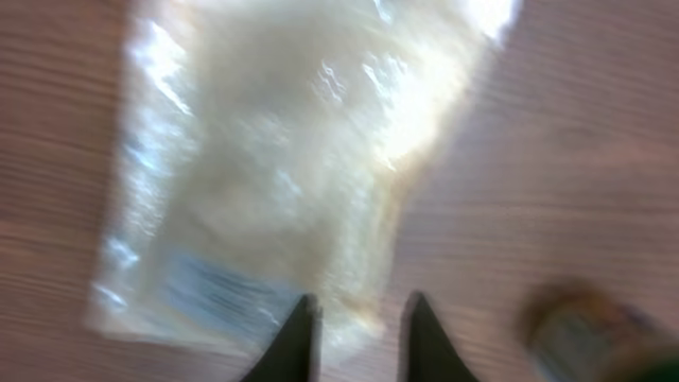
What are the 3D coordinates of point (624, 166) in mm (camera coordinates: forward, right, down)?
(191, 159, -15)

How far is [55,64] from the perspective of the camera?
0.553 ft

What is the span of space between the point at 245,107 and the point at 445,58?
10.5 cm

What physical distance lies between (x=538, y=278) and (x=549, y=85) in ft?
0.36

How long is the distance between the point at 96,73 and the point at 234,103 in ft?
0.23

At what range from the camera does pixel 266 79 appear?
6.85 inches

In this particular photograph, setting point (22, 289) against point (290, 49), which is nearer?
point (290, 49)

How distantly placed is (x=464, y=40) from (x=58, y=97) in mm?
207

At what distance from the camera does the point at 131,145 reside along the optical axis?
178 millimetres

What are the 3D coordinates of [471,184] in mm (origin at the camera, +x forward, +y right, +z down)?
(190, 72, -4)

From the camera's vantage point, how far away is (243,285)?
19.8 centimetres

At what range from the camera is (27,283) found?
192mm

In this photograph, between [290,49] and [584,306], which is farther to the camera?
[584,306]

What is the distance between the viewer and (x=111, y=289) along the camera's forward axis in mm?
195

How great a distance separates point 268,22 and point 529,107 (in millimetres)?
142

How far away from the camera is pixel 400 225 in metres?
0.19

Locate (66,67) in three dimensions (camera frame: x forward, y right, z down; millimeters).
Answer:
(169, -136, -62)

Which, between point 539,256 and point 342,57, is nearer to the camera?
point 342,57

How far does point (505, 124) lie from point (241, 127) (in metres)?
0.14

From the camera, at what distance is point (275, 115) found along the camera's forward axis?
0.584ft

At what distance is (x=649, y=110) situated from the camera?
185 millimetres
